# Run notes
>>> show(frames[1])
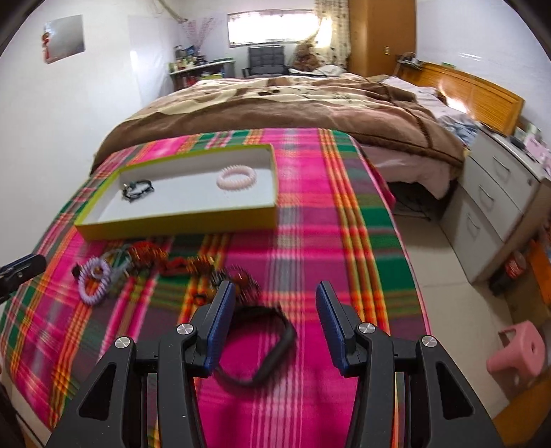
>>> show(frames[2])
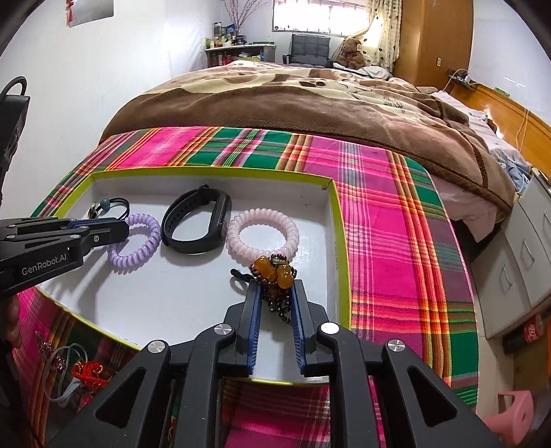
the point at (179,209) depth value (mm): 173
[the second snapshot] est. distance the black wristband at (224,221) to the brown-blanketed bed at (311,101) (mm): 652
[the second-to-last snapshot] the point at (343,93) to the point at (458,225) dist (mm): 887
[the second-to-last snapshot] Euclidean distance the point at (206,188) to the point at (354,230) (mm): 198
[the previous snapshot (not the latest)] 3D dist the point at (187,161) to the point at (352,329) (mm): 329
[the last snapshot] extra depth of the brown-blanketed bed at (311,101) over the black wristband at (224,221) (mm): 481
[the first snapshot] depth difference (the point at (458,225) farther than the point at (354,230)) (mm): 531
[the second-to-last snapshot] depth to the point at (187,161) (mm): 318
